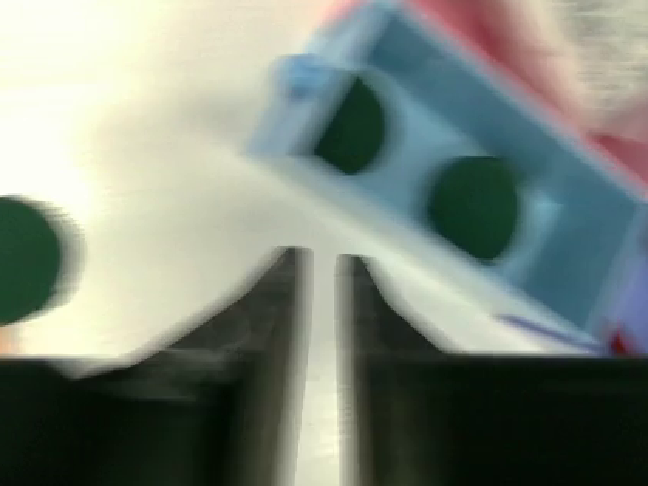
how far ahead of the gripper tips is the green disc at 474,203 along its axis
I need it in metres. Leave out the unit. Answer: 0.112
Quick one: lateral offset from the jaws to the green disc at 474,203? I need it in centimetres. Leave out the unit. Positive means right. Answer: 7.0
